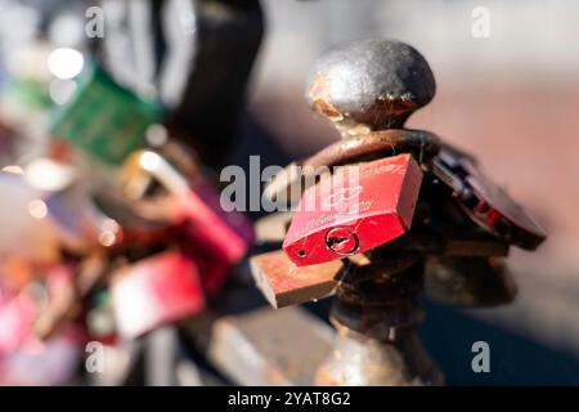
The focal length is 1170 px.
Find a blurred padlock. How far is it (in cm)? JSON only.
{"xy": [196, 222], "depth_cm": 52.8}
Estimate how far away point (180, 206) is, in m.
0.531
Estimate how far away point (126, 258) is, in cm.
53.3
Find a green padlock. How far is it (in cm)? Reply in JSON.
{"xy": [104, 117], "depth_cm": 55.6}
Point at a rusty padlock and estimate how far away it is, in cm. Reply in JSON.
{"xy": [487, 201], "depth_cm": 36.3}
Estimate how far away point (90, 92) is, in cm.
54.7
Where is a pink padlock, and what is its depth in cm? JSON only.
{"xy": [156, 292], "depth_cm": 51.4}
